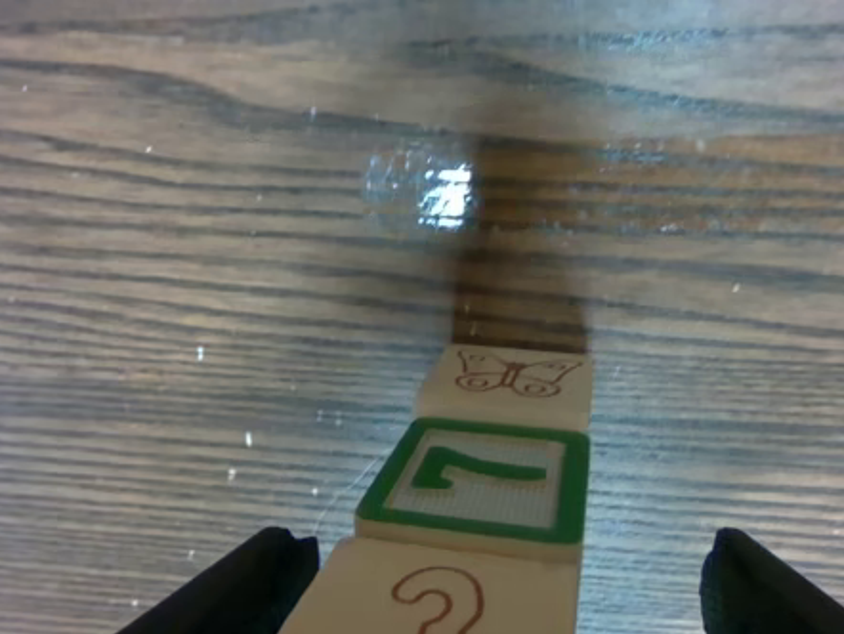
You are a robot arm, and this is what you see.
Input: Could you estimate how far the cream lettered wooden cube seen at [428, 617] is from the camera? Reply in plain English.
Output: Roughly 7.0 cm from the viewpoint.
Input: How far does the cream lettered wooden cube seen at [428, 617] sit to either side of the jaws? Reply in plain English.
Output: 0.6 cm left.
